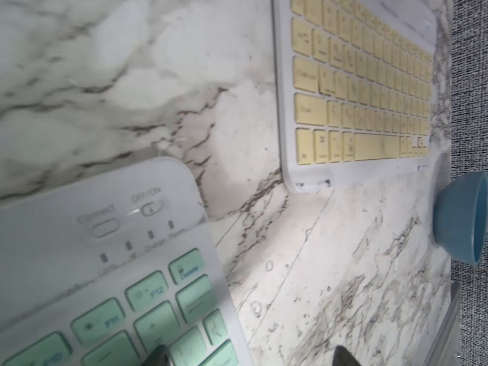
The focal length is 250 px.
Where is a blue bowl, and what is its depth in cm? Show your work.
Location: (462, 200)
Opposite edges: (455, 259), (464, 174)
Size in the image = sqrt((464 - 455)**2 + (259 - 174)**2) = 85 px
Real size ~ 10.6 cm
Distance from the camera = focal length * real size / size in the image = 250 * 10.6 / 85 = 31.2 cm
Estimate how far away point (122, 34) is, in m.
0.074
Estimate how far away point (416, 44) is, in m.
0.217
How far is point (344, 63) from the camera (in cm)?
14.6
